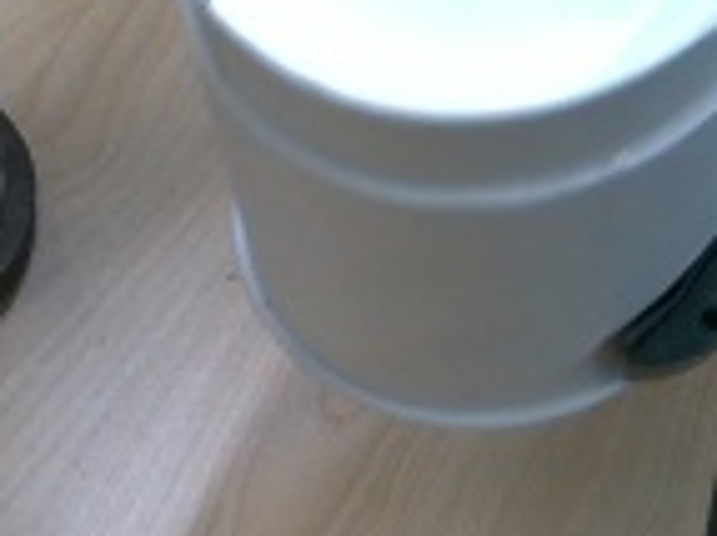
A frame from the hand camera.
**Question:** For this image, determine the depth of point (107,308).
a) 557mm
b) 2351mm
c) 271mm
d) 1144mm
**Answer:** c) 271mm

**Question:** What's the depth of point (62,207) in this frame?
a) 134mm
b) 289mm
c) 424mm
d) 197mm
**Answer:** b) 289mm

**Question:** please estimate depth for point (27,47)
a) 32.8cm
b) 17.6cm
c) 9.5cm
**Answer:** a) 32.8cm

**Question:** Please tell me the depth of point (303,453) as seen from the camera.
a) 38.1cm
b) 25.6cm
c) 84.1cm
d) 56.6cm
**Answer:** b) 25.6cm

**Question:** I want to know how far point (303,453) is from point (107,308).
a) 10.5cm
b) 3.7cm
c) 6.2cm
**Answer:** c) 6.2cm

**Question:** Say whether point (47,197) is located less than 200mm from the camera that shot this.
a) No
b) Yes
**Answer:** a) No

